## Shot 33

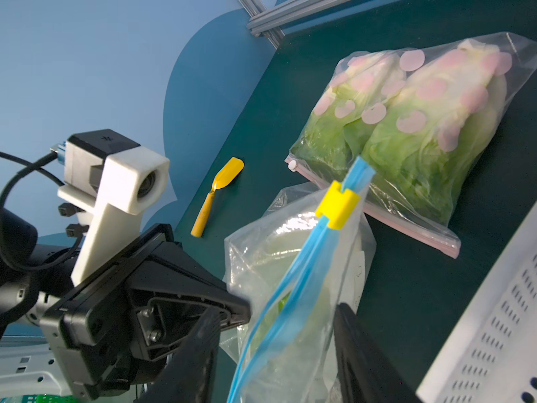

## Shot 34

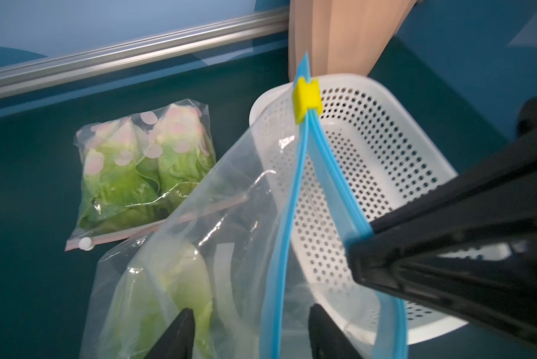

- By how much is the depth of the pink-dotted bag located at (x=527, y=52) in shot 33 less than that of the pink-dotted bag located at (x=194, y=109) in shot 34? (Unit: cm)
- 12.3 cm
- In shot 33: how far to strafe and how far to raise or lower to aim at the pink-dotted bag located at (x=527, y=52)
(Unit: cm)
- 23.7 cm right / 10.0 cm up
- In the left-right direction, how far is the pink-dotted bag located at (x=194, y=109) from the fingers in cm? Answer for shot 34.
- 9.1 cm left
